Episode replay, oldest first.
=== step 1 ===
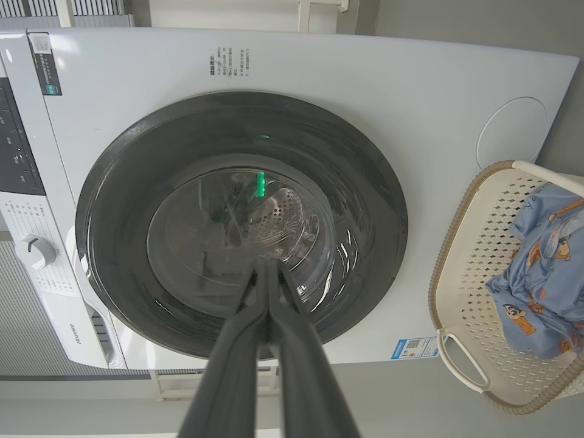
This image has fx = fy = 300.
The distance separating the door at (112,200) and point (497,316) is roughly 0.584 meters.
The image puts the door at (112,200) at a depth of 0.346 meters.
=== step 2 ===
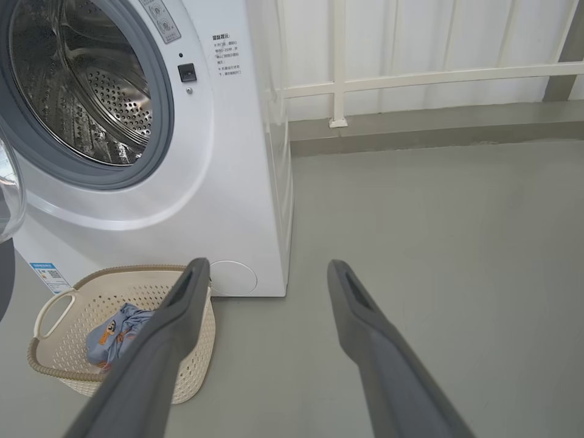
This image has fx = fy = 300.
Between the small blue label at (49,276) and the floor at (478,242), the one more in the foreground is the small blue label.
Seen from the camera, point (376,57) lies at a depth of 1.090 meters.
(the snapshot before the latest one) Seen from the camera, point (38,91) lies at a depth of 0.306 meters.
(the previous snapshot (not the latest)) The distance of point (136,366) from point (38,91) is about 0.507 meters.
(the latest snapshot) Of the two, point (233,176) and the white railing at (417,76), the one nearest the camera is point (233,176).
